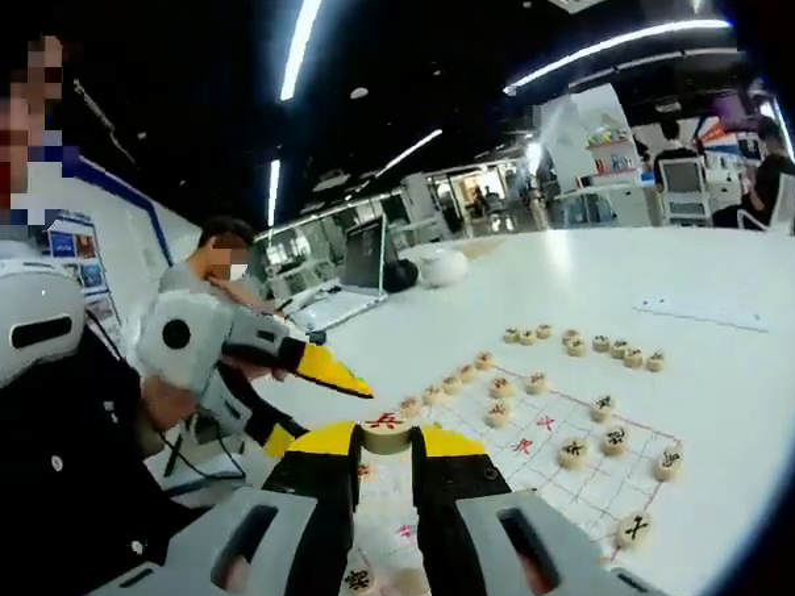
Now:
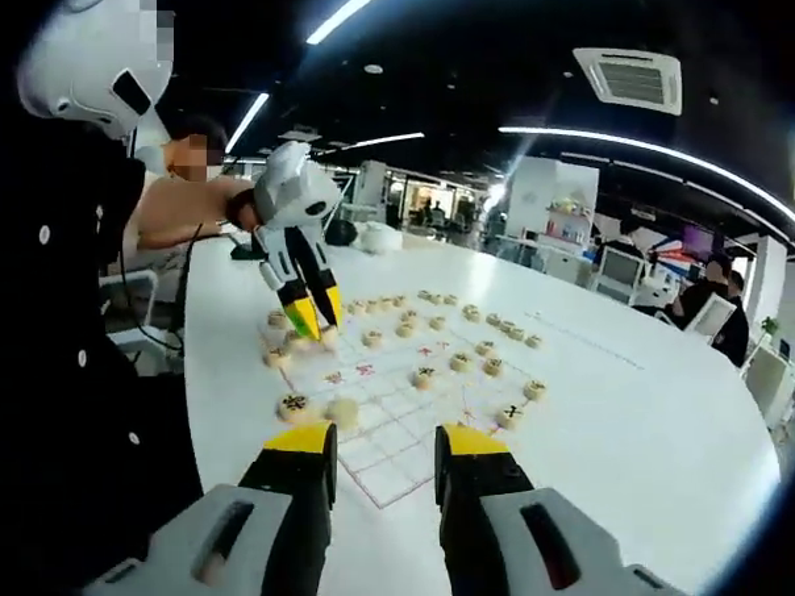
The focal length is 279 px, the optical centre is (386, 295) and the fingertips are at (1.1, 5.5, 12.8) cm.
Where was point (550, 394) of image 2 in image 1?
[688, 460]
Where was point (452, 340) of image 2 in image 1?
[559, 409]
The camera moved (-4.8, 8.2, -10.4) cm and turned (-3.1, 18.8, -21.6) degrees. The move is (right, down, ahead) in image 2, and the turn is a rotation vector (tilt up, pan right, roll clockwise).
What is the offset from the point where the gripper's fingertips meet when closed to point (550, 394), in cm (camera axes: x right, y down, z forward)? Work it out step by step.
Match in image 1: (688, 460)
Lens distortion: too large to triangulate
Depth by eye: about 26.5 cm
Right of the camera: about 18.9 cm
Down from the camera: about 11.4 cm
Offset = (right, down, depth) - fingertips = (18.9, 11.4, 26.5) - (1.1, 5.5, 12.8) = (17.8, 5.9, 13.7) cm
Would closing now pinch that exact spot? no
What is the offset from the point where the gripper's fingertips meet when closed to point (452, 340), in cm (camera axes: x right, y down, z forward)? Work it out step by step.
Match in image 1: (559, 409)
Lens distortion: too large to triangulate
Depth by eye: about 37.7 cm
Right of the camera: about 9.1 cm
Down from the camera: about 6.2 cm
Offset = (right, down, depth) - fingertips = (9.1, 6.2, 37.7) - (1.1, 5.5, 12.8) = (8.0, 0.7, 24.9) cm
Would closing now pinch that exact spot? no
